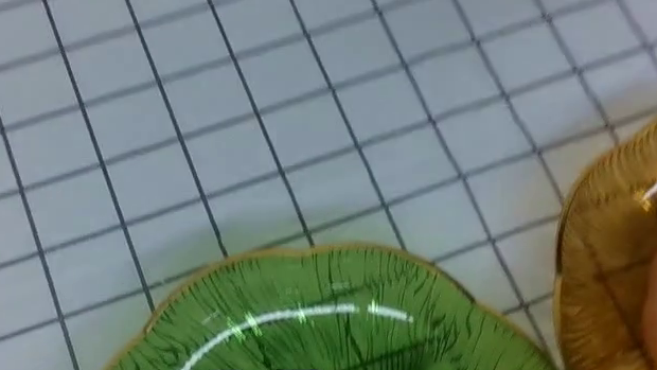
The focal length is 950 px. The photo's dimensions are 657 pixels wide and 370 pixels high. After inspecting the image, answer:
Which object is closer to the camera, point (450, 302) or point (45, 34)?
point (450, 302)

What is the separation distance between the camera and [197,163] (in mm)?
552

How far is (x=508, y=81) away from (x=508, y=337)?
17.4cm

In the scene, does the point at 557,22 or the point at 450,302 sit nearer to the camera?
the point at 450,302

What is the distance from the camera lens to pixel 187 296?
1.576 feet

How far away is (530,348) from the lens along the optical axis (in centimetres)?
48.7

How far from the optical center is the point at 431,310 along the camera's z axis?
50.9cm

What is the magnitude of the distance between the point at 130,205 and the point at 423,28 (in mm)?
212

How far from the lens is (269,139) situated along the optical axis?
56.2cm

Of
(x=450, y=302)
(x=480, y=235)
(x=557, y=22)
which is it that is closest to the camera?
(x=450, y=302)

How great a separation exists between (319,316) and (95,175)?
15.4cm

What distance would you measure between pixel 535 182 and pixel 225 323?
20.4 cm

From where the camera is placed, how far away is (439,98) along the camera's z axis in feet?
1.92

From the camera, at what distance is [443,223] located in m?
0.55

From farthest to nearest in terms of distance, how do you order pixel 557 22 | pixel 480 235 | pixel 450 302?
1. pixel 557 22
2. pixel 480 235
3. pixel 450 302

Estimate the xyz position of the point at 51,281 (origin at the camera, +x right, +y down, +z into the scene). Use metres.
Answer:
(-0.153, 0.053, 0.517)

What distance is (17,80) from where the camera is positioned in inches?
22.21

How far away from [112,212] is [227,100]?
9.7 cm

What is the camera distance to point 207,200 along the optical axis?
1.783 feet

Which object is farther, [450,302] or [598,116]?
[598,116]

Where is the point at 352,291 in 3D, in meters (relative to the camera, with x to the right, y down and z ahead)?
(0.013, 0.057, 0.512)

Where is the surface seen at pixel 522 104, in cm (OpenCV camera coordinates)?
(11.6, -4.8, 58.7)

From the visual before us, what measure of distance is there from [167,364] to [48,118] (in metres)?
0.17
